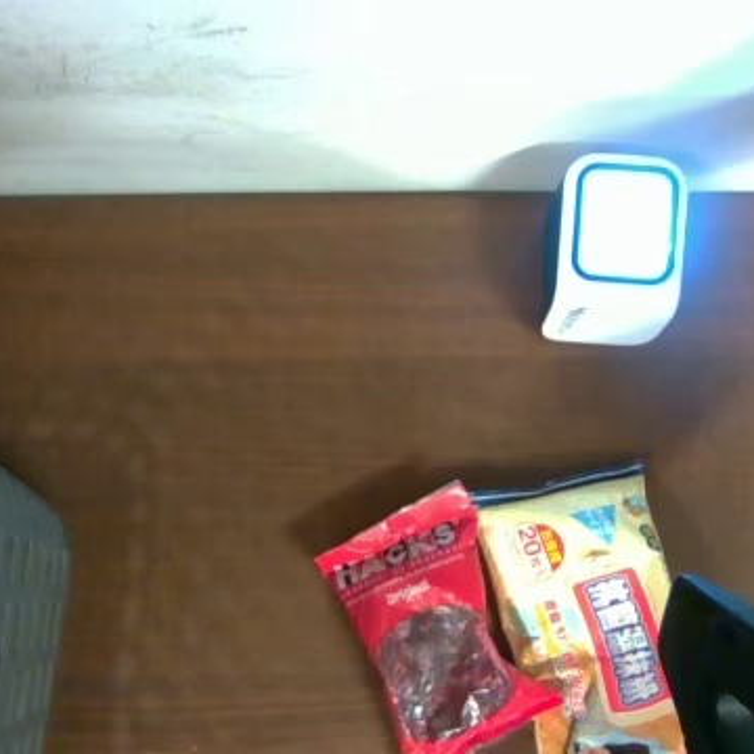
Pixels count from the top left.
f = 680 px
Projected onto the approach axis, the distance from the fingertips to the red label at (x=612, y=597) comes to 27.0 cm.
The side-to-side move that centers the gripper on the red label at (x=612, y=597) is 18.6 cm right.
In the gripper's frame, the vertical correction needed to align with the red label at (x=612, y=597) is 25.7 cm down.
